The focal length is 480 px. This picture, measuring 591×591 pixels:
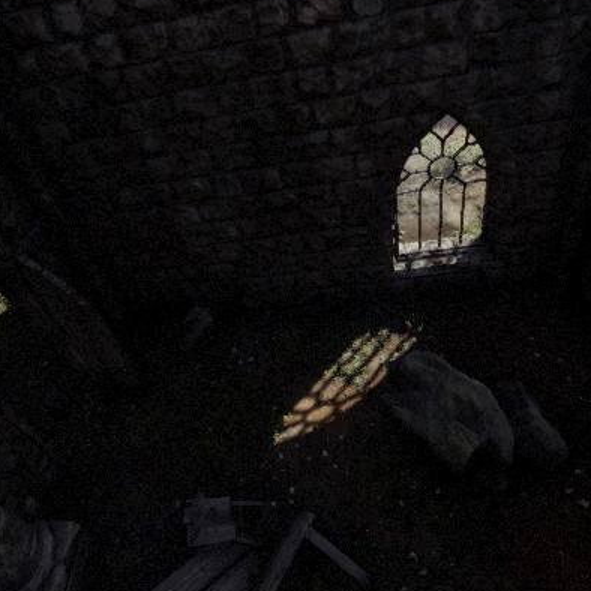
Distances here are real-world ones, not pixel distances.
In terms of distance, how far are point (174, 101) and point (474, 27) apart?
13.3 feet

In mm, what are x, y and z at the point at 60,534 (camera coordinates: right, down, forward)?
(-3154, 3148, 6579)

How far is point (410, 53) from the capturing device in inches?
239

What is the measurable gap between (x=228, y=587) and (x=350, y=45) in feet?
23.4

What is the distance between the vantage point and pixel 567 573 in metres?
6.45

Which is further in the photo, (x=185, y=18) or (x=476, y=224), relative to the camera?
(x=476, y=224)

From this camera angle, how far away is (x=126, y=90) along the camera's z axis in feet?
20.7

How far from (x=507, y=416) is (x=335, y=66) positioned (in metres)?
5.62

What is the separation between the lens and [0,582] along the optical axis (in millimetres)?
5753

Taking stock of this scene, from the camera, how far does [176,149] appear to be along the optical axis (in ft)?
23.0

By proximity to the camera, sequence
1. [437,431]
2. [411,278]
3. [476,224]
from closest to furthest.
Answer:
[437,431], [411,278], [476,224]

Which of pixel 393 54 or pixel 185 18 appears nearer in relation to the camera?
pixel 185 18

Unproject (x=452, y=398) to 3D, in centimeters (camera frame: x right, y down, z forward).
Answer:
(216, 138, 714)

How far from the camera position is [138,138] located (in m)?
6.87

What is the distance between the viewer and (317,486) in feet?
24.0

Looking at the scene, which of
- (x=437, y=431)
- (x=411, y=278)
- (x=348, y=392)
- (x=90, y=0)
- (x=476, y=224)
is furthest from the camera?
(x=476, y=224)

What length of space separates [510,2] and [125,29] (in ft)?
15.8

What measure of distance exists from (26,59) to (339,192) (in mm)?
4924

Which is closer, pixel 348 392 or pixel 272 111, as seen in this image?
pixel 272 111

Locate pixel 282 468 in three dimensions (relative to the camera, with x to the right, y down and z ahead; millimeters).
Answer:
(-223, 2519, 7485)

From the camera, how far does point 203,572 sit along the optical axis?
21.7 feet

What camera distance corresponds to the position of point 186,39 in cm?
582

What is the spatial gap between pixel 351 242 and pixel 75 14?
17.7ft
